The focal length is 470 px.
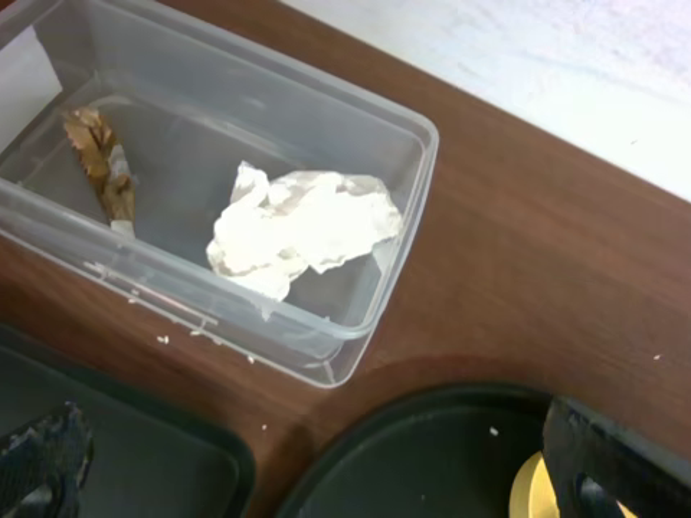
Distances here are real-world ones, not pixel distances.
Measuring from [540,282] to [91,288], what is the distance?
1.269 ft

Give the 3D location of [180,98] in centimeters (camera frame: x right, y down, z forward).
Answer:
(-15.4, -15.0, 42.8)

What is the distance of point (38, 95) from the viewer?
36.4cm

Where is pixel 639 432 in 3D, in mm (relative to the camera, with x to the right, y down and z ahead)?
(243, 143, 395)

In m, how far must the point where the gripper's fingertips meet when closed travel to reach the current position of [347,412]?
0.266

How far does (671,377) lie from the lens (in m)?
0.426

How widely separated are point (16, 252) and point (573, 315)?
18.59 inches

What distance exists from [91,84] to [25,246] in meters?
0.167

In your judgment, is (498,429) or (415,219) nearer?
(415,219)

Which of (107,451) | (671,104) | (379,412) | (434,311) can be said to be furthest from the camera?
(671,104)

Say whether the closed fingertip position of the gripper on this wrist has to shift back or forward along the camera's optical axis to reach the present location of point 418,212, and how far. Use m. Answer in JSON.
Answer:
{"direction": "forward", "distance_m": 0.217}

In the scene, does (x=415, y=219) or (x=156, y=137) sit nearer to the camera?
(x=415, y=219)

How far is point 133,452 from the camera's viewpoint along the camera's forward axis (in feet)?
0.987

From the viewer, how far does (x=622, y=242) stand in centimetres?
48.7

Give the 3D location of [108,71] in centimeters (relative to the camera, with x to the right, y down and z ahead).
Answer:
(-21.9, -17.4, 41.9)

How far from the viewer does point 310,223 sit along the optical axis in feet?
1.145

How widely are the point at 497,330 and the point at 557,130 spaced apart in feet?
0.863

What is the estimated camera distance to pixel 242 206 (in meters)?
0.353

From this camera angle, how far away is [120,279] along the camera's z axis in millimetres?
350

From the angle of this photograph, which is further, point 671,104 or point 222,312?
point 671,104

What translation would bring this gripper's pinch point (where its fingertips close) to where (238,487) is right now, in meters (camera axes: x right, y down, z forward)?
(-0.065, 0.117, 0.210)

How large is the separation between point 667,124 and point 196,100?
18.24 inches

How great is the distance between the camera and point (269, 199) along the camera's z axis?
365mm

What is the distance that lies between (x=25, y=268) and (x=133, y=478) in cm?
17.9

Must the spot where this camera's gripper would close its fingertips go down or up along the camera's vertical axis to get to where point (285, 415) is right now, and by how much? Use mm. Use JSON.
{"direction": "down", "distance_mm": 80}

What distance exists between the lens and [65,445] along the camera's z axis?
0.083 meters

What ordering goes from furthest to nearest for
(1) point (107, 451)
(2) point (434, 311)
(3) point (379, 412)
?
(2) point (434, 311) → (3) point (379, 412) → (1) point (107, 451)
